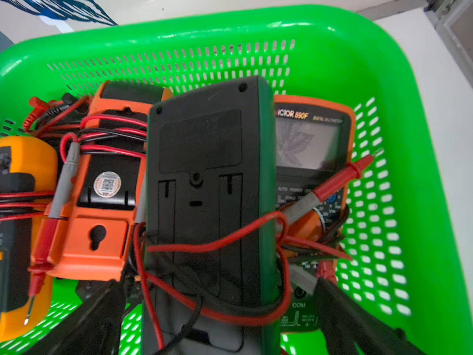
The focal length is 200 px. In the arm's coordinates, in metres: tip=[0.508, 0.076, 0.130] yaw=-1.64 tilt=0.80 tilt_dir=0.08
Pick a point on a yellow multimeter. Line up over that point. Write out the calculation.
Yellow multimeter: pixel (6, 239)
Going straight down, the gripper lands at: (219, 287)
Error right in the image ~ -0.158 m
Error up in the image ~ 0.021 m
Image right, in the arm's axes = (cos(yaw), sin(yaw)) = (cos(-1.64), sin(-1.64)) = (-0.069, -0.998)
Image up, in the arm's axes = (-sin(yaw), cos(yaw)) = (0.998, -0.069)
Move = error right * image right + error up * image up = -0.158 * (-0.069, -0.998) + 0.021 * (0.998, -0.069) = (0.032, 0.156) m
Goal = tip + move = (0.508, 0.076) + (0.032, 0.156) = (0.540, 0.232) m
Length of the move = sqrt(0.032**2 + 0.156**2) = 0.159 m
Lined up to begin with (within 0.02 m)? 0.159 >= 0.02, so no
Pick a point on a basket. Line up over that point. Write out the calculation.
Basket: pixel (208, 27)
Going straight down, the gripper lands at: (219, 287)
Error right in the image ~ -0.011 m
Error up in the image ~ 0.177 m
Image right, in the arm's axes = (cos(yaw), sin(yaw)) = (cos(-1.64), sin(-1.64)) = (-0.069, -0.998)
Image up, in the arm's axes = (-sin(yaw), cos(yaw)) = (0.998, -0.069)
Move = error right * image right + error up * image up = -0.011 * (-0.069, -0.998) + 0.177 * (0.998, -0.069) = (0.177, -0.001) m
Goal = tip + move = (0.508, 0.076) + (0.177, -0.001) = (0.685, 0.075) m
Length of the move = sqrt(0.177**2 + (-0.001)**2) = 0.177 m
Lined up to begin with (within 0.02 m)? 0.177 >= 0.02, so no
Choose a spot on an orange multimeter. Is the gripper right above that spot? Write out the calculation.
Orange multimeter: pixel (98, 239)
Going straight down, the gripper lands at: (219, 287)
Error right in the image ~ -0.094 m
Error up in the image ~ 0.022 m
Image right, in the arm's axes = (cos(yaw), sin(yaw)) = (cos(-1.64), sin(-1.64)) = (-0.069, -0.998)
Image up, in the arm's axes = (-sin(yaw), cos(yaw)) = (0.998, -0.069)
Move = error right * image right + error up * image up = -0.094 * (-0.069, -0.998) + 0.022 * (0.998, -0.069) = (0.028, 0.092) m
Goal = tip + move = (0.508, 0.076) + (0.028, 0.092) = (0.536, 0.168) m
Length of the move = sqrt(0.028**2 + 0.092**2) = 0.096 m
Lined up (within 0.02 m)? 0.096 >= 0.02, so no
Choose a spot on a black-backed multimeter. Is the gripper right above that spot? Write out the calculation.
Black-backed multimeter: pixel (208, 184)
Going straight down, the gripper lands at: (219, 287)
Error right in the image ~ -0.005 m
Error up in the image ~ 0.049 m
Image right, in the arm's axes = (cos(yaw), sin(yaw)) = (cos(-1.64), sin(-1.64)) = (-0.069, -0.998)
Image up, in the arm's axes = (-sin(yaw), cos(yaw)) = (0.998, -0.069)
Move = error right * image right + error up * image up = -0.005 * (-0.069, -0.998) + 0.049 * (0.998, -0.069) = (0.049, 0.002) m
Goal = tip + move = (0.508, 0.076) + (0.049, 0.002) = (0.557, 0.078) m
Length of the move = sqrt(0.049**2 + 0.002**2) = 0.049 m
Lined up (within 0.02 m)? 0.049 >= 0.02, so no
